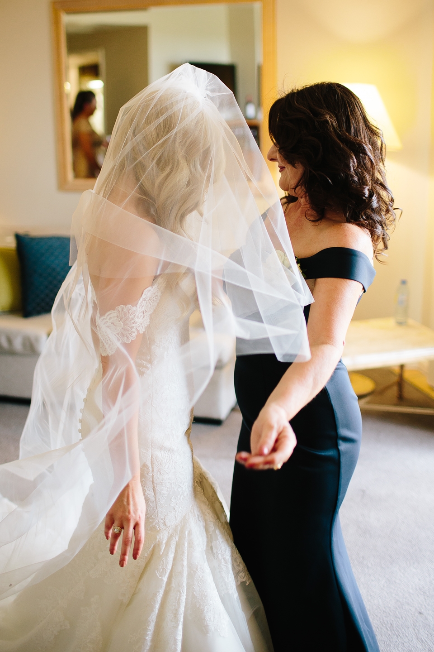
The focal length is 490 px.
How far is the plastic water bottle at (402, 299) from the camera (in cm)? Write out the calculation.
Edges: (403, 279), (400, 325)
True size ≈ 29.1 cm
Apparent size = sqrt((403 - 400)^2 + (325 - 279)^2) = 46 px
Distance from the camera = focal length * true size / apparent size = 490 * 29.1 / 46 = 310.0 cm
